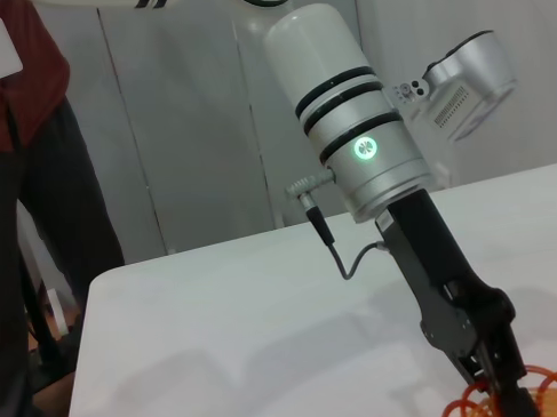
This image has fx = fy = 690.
**Tell me if the point at (223,161) is beyond 16 feet from the camera.
[1] Yes [2] No**
2

**Tell me if the point at (255,319) is beyond 4 feet from the camera.
[1] Yes [2] No**
2

**Tell me if the point at (129,45) is beyond 2.9 feet from the camera.
[1] Yes [2] No**
1

**Tell me if the point at (93,19) is beyond 4 feet from the camera.
[1] No [2] Yes**
2

**Tell me if the point at (265,87) is beyond 10 feet from the camera.
[1] No [2] Yes**
1

**Tell me if the point at (100,317) is beyond 0.9 feet from the camera.
[1] No [2] Yes**
2

